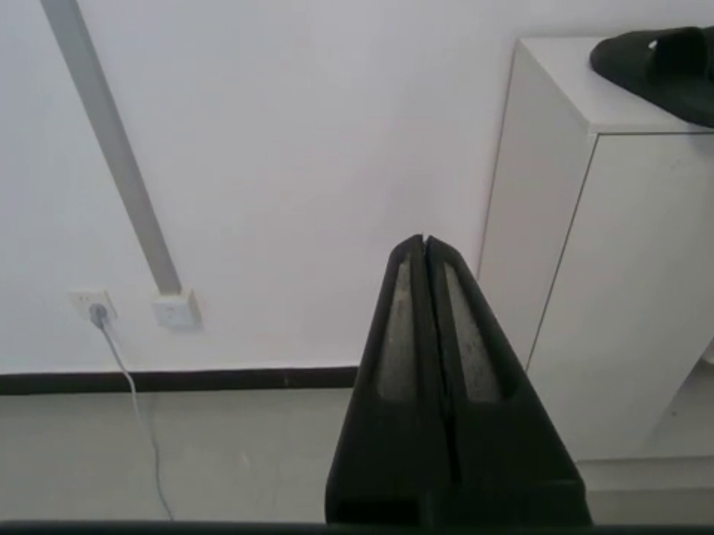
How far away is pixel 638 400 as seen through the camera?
2.162 feet

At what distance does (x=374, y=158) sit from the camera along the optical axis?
2.279ft

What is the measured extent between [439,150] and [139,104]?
1.335ft

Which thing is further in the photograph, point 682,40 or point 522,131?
point 522,131

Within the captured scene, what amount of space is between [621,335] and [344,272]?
0.435 m

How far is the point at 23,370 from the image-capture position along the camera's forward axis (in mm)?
977

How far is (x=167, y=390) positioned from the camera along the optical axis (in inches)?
39.62

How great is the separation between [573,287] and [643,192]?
4.72 inches

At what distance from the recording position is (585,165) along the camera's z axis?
407mm

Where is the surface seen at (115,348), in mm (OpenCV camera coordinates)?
(-455, 153, 932)

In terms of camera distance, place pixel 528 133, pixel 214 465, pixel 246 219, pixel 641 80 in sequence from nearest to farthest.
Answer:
1. pixel 641 80
2. pixel 528 133
3. pixel 246 219
4. pixel 214 465

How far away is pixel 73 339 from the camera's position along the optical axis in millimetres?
922

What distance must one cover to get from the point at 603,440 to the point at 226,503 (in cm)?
65.2

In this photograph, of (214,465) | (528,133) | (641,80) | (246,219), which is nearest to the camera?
(641,80)

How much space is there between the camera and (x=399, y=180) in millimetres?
718

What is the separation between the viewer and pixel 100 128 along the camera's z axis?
0.652m

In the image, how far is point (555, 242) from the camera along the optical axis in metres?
0.479

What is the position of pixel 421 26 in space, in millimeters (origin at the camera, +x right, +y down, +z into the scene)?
(79, -296, 589)

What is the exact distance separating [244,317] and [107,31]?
483 millimetres

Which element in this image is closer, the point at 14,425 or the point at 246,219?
the point at 246,219

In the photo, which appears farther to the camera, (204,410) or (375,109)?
(204,410)

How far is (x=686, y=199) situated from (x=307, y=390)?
2.542 ft

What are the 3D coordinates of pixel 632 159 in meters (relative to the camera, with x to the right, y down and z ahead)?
(0.238, -0.093, 0.403)
